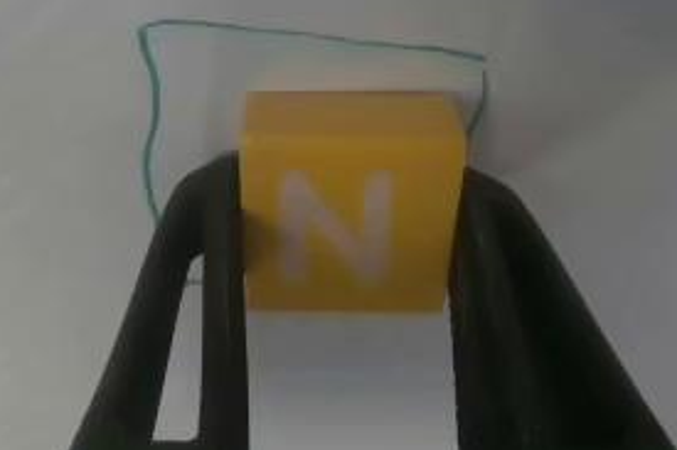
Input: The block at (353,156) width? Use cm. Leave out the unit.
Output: 2.9
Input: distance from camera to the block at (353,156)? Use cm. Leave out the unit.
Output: 10.6
